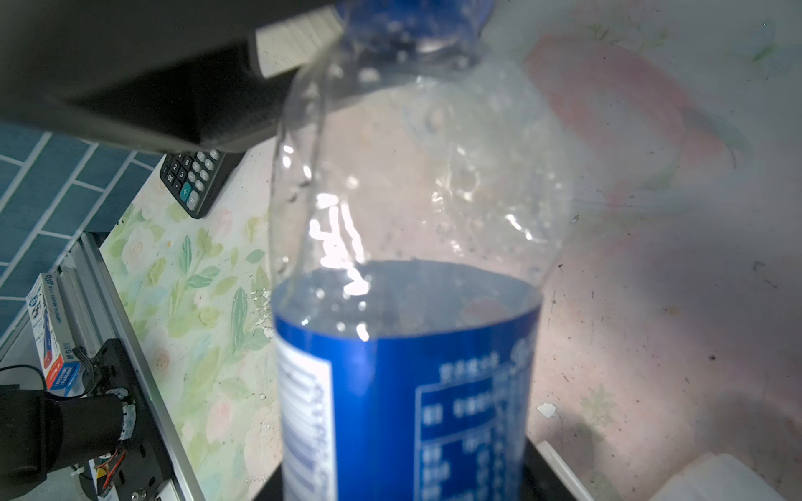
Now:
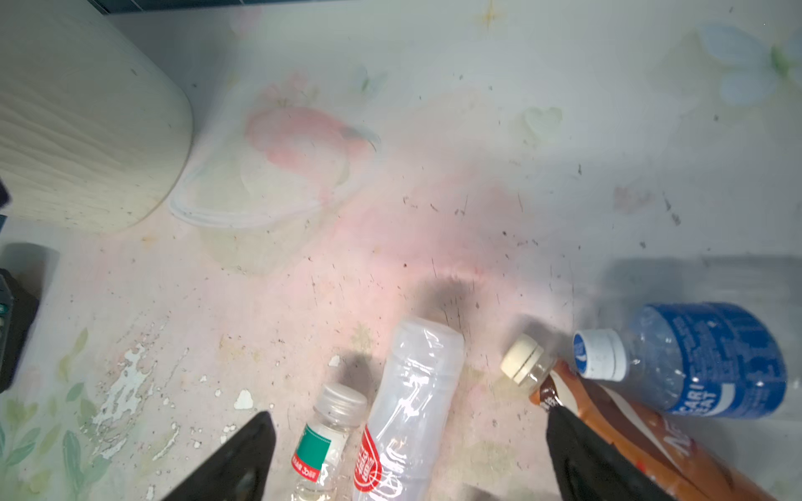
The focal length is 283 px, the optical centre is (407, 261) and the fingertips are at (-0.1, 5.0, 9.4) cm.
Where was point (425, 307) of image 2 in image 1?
[722, 432]
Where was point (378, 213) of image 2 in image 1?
[699, 261]
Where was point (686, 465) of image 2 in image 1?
out of view
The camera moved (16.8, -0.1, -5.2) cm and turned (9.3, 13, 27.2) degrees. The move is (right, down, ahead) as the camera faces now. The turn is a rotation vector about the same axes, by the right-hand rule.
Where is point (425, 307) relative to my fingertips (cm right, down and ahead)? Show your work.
In image 1: (722, 432)
Lens distortion: small
With the camera's turn undone = (722, 432) rotated by (-9.3, -13, -27.2) degrees = (663, 322)
Disparity in x = 663 - 425 = 238 px
Pixels from centre = 663 - 407 = 256 px
Depth = (focal length * move right - pixels from centre * move ahead) / disparity = (283 * 16.8 - 256 * (-5.2)) / 238 = (4754.4 - (-1331.2)) / 238 = 6085.6 / 238 = 25.6 cm
Right of the camera ≈ 1.6 cm
Down from the camera ≈ 3.8 cm
From the fingertips = (right, down, depth) - fingertips = (1.6, 3.8, 25.6) - (-0.1, 5.0, 9.4) = (1.7, -1.2, 16.2) cm
Between the fingers? no
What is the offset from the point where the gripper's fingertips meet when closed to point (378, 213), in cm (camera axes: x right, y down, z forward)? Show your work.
In image 1: (699, 261)
Lens distortion: small
With the camera's turn undone = (699, 261) rotated by (-9.3, -13, -27.2) degrees = (572, 205)
Disparity in x = 572 - 378 = 194 px
Pixels from centre = 572 - 407 = 165 px
Depth = (focal length * move right - pixels from centre * move ahead) / disparity = (283 * 16.8 - 165 * (-5.2)) / 194 = (4754.4 - (-858)) / 194 = 5612.4 / 194 = 28.9 cm
Right of the camera ≈ -3.0 cm
Down from the camera ≈ -4.6 cm
From the fingertips = (right, down, depth) - fingertips = (-3.0, -4.6, 28.9) - (-0.1, 5.0, 9.4) = (-2.9, -9.6, 19.5) cm
Between the fingers? no
